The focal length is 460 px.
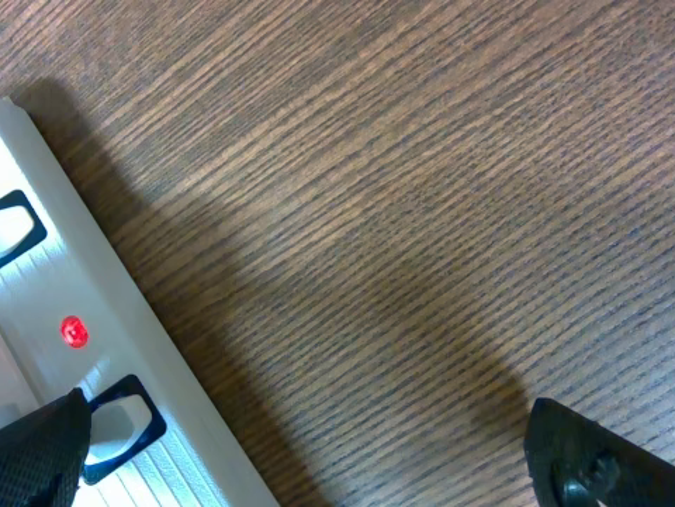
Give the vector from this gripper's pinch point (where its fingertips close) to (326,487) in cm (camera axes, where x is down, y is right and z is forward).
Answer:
(2.2, 0.4, 1.6)

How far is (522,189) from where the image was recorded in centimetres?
10.3

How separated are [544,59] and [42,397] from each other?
0.13 meters

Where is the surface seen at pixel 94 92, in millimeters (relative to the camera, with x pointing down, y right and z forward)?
(-45, -68, 123)

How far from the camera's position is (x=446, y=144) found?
106mm

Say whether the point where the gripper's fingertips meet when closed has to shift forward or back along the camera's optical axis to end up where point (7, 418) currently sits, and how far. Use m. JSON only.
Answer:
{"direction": "back", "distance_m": 0.017}

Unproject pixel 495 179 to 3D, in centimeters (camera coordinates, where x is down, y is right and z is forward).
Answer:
(-1.7, 3.5, 10.4)

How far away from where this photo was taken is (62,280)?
0.10 metres

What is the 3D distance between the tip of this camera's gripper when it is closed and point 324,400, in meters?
0.02

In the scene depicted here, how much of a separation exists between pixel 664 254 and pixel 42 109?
16.1cm

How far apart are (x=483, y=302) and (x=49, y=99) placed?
13.0 centimetres

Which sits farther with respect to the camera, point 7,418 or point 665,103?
point 665,103

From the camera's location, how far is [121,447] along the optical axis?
9.7 cm

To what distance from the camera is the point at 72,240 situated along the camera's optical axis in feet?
0.35

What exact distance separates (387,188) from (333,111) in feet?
0.07

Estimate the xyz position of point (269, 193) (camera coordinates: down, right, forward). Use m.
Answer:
(-0.015, -0.017, 0.114)

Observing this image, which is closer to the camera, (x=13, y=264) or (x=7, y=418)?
(x=7, y=418)

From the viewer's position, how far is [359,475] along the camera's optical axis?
0.11 m

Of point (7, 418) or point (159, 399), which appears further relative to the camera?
point (159, 399)

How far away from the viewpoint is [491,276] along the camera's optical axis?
4.12 inches

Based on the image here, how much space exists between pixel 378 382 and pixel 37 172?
0.10m

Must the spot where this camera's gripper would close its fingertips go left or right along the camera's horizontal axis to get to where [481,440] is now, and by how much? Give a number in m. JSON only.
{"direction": "right", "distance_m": 0.039}

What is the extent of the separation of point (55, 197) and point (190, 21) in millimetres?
58

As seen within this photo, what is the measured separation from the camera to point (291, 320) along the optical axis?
0.369ft

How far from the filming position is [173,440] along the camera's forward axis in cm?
9.8
